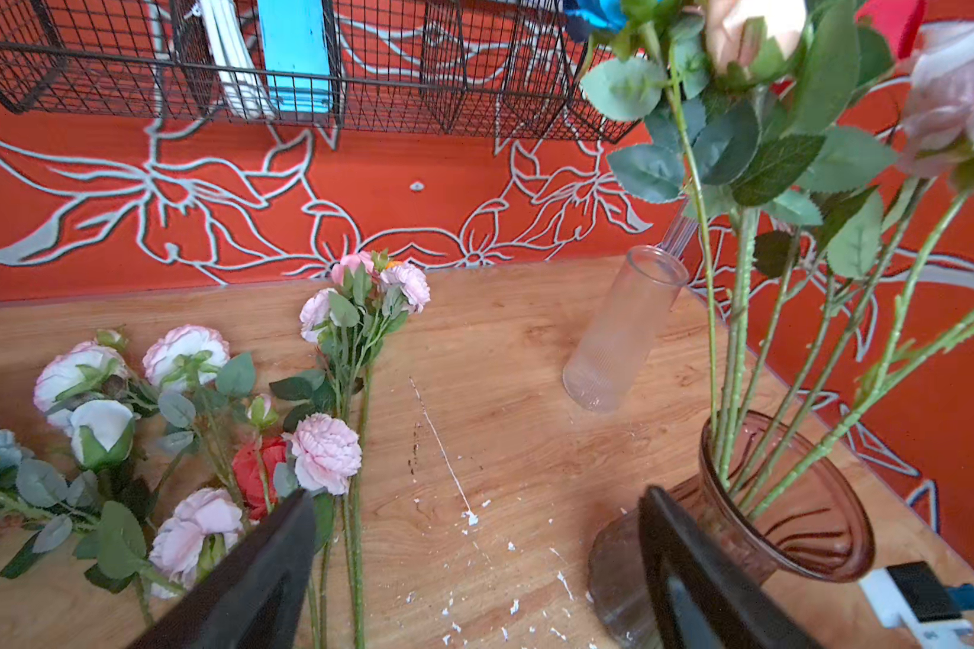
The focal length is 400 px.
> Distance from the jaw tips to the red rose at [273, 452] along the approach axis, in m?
approximately 0.196 meters
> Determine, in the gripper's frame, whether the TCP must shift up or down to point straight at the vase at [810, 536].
down
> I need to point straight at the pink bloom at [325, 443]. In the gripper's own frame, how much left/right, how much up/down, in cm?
12.8 centimeters to the left, then 18.9 centimeters down
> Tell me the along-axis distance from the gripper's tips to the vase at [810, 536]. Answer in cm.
approximately 9.1 centimeters
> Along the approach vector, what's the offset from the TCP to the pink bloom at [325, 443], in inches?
approximately 7.6 inches
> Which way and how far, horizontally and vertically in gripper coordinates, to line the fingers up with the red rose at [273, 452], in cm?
17.9 centimeters to the left, then 20.3 centimeters down
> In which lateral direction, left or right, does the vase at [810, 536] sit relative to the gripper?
right
